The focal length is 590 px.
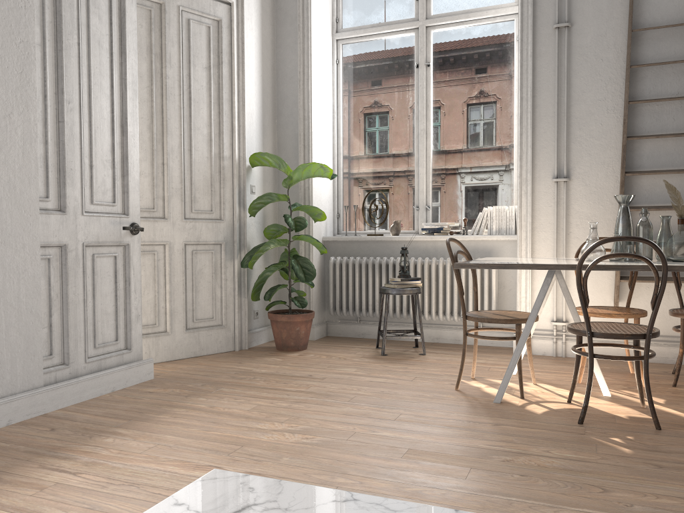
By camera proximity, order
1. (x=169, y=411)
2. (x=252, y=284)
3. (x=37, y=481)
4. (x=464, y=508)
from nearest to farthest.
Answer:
(x=464, y=508), (x=37, y=481), (x=169, y=411), (x=252, y=284)

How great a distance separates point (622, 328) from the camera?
305 cm

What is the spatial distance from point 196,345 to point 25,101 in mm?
2217

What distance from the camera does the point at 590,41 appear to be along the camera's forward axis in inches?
174

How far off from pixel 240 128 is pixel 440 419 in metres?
2.97

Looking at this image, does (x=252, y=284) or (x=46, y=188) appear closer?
(x=46, y=188)

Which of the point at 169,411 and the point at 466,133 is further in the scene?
the point at 466,133

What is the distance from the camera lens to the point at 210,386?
3.69 meters

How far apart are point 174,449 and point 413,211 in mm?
3498

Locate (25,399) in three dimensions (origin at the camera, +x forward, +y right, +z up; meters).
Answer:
(3.01, -1.61, -0.70)

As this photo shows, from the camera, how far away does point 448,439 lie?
2.69 metres

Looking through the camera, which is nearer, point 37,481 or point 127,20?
point 37,481

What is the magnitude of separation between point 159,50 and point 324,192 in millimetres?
1910

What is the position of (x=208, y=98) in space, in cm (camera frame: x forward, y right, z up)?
(467, -106, 129)

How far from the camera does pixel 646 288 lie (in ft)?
14.2

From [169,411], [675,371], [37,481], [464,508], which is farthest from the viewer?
[675,371]

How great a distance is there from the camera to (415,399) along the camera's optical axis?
3.37 meters

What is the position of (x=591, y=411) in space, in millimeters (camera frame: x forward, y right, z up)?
(3117, 1313, -787)

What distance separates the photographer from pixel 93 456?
2496mm

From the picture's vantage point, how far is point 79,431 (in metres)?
2.83

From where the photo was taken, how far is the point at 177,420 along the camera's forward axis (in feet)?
9.81

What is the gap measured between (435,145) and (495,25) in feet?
3.74

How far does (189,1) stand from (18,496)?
371 cm
